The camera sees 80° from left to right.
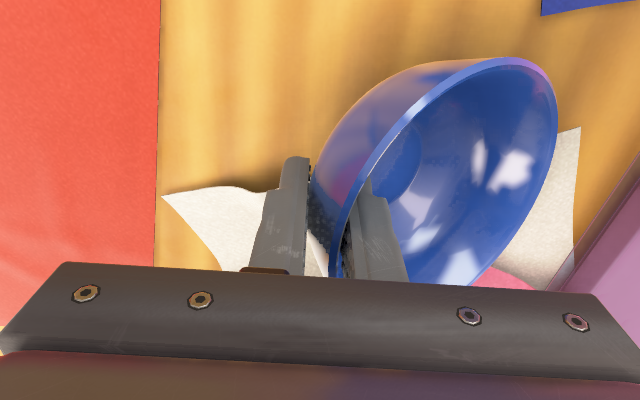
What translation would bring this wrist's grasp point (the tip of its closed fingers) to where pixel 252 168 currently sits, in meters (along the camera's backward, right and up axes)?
(-0.046, -0.039, 0.008)

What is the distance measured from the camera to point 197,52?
0.583 ft

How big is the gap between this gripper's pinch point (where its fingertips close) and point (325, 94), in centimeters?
4.9

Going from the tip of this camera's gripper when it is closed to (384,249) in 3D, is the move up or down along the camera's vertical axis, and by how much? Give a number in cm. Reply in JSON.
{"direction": "down", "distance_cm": 2.3}

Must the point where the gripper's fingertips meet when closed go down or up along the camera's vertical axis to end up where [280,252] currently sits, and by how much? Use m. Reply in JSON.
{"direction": "down", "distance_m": 0.023}

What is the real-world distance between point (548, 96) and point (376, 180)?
0.247 feet

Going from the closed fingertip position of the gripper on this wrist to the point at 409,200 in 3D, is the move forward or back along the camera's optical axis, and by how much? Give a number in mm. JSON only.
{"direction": "forward", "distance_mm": 31}

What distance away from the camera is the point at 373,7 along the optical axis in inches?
6.59

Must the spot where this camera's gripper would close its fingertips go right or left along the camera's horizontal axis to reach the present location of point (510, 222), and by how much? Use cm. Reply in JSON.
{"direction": "right", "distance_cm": 9.0}

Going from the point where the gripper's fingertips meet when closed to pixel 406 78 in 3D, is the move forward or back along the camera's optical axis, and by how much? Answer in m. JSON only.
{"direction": "back", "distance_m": 0.041}

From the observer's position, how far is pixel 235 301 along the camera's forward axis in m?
0.070

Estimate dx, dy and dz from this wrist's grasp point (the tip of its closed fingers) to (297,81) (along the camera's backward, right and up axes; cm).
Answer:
(-2.1, -1.3, 4.9)

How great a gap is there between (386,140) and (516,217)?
109 millimetres

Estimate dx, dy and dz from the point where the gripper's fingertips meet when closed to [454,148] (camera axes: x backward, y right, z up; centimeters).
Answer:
(-2.2, 6.4, 1.6)

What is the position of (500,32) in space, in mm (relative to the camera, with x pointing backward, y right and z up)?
(-172, 82, 76)

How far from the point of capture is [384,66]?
18.1cm

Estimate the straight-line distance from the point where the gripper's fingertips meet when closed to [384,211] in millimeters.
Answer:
45

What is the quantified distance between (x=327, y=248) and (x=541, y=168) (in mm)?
111

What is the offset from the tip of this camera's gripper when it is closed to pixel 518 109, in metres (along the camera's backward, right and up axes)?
(0.008, 0.079, 0.028)

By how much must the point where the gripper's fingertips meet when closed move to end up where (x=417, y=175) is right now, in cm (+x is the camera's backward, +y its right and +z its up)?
(-2.8, 4.7, 0.3)
